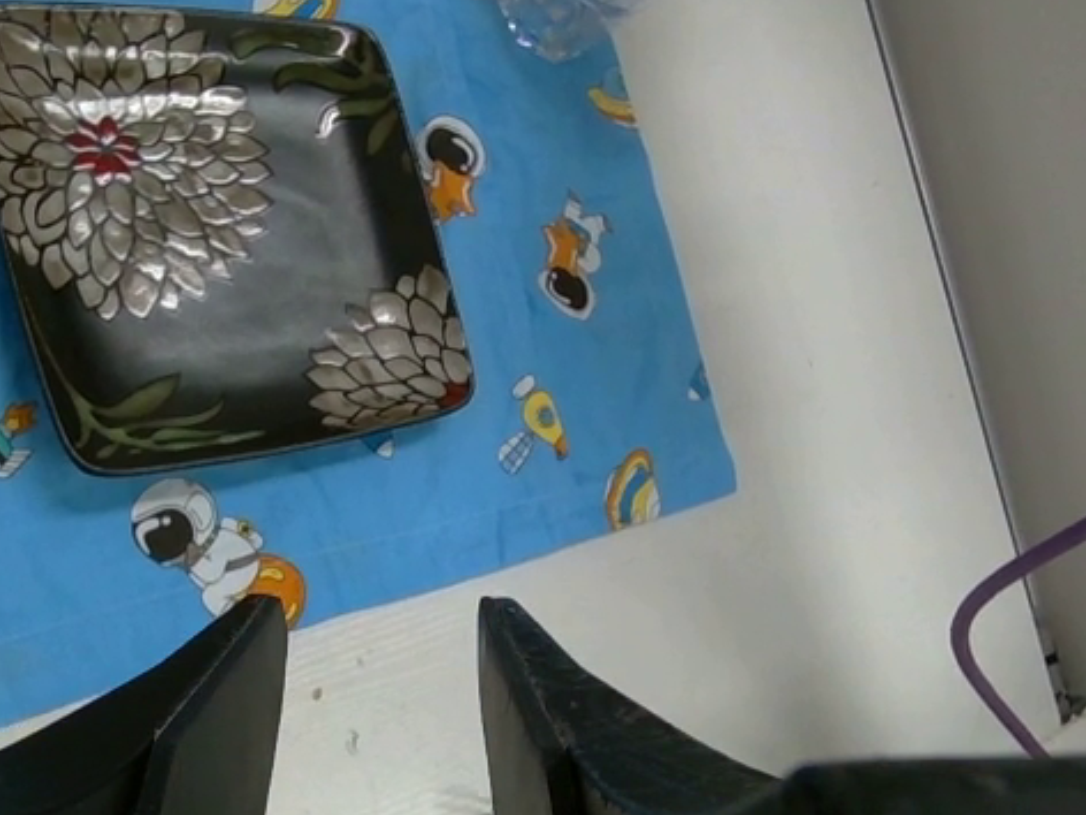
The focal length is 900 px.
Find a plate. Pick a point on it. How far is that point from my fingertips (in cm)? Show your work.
Where the fingertips would meet: at (375, 613), depth ≈ 14.9 cm
Plate: at (212, 208), depth ≈ 38.7 cm
Forward = object depth - fingertip depth = 38.7 - 14.9 = 23.8 cm
Right of the fingertips ≈ -8.0 cm
Down from the fingertips ≈ -14.8 cm
Straight-line distance = sqrt(forward^2 + right^2 + down^2) = sqrt(23.8^2 + (-8.0)^2 + (-14.8)^2) = 29.1 cm
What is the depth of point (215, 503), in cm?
38.3
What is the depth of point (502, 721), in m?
0.108
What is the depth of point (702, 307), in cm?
54.5
